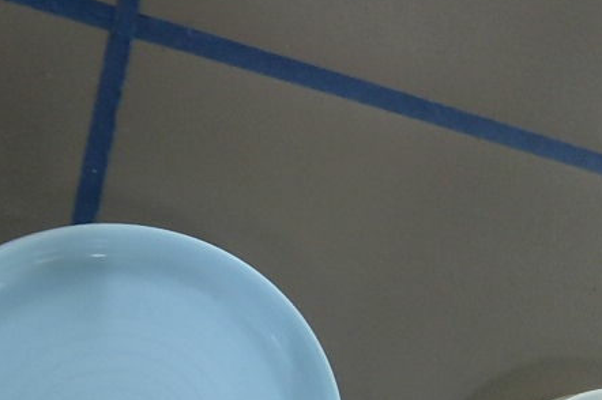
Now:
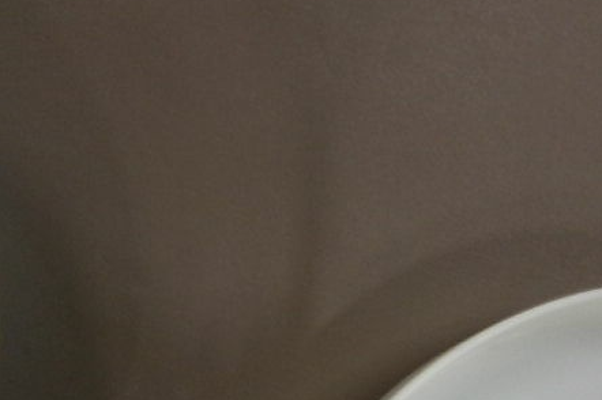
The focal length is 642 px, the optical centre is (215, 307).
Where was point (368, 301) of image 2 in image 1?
[461, 394]
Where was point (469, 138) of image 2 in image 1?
[505, 305]
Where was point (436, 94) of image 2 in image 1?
[489, 285]
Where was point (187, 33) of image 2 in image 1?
[373, 267]
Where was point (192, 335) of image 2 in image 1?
out of view
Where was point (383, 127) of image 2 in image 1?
[465, 304]
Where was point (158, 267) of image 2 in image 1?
[362, 387]
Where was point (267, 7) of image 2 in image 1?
[410, 250]
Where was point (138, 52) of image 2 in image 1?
[350, 279]
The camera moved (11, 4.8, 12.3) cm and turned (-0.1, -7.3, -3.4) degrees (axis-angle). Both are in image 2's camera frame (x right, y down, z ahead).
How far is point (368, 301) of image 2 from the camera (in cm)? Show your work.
In image 1: (461, 394)
Lens distortion: small
Corrected for the turn = (461, 394) rotated by (0.1, 7.3, 3.4) degrees = (554, 416)
Parallax in x = 554 − 368 = 186 px
Pixels from centre = 554 − 215 = 339 px
Depth = (focal length × move right − pixels from centre × move ahead) / parallax = (642 × 11 − 339 × 12.3) / 186 = (7062 − 4169.7) / 186 = 2892.3 / 186 = 15.6 cm
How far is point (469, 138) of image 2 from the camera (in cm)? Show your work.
In image 1: (505, 305)
Lens distortion: small
Corrected for the turn = (505, 305) rotated by (0.1, 7.3, 3.4) degrees = (610, 325)
Parallax in y = 325 − 138 = 187 px
Pixels from centre = 325 − 307 = 18 px
Depth = (focal length × move down − pixels from centre × move ahead) / parallax = (642 × 4.8 − 18 × 12.3) / 187 = (3081.6 − 221.4) / 187 = 2860.2 / 187 = 15.3 cm
